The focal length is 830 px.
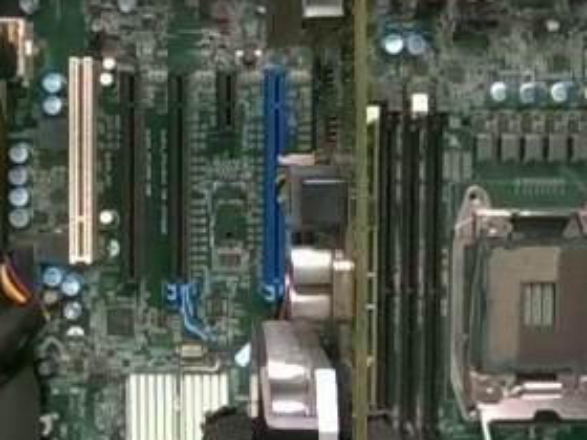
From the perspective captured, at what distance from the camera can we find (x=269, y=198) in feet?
1.15

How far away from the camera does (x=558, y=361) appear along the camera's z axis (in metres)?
0.37

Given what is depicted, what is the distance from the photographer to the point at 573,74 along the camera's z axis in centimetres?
36.4

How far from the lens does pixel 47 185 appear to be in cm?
35.0

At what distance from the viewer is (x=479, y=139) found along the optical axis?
0.36 metres

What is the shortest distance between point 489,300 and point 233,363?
0.376 feet

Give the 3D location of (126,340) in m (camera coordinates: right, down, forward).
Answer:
(-0.072, 0.052, 0.357)

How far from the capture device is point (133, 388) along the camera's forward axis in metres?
0.35

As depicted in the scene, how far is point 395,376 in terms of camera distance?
1.196ft

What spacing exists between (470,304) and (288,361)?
9.46 inches

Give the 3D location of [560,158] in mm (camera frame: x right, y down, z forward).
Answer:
(115, -27, 363)

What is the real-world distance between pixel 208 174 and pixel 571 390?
0.18 m

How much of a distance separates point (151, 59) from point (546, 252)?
0.625 ft

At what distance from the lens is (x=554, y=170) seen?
1.201ft

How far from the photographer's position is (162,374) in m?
0.36

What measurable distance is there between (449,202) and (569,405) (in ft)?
0.33

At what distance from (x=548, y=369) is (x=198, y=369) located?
153 mm

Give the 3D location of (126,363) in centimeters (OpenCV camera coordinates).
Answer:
(-7.3, 6.2, 35.7)
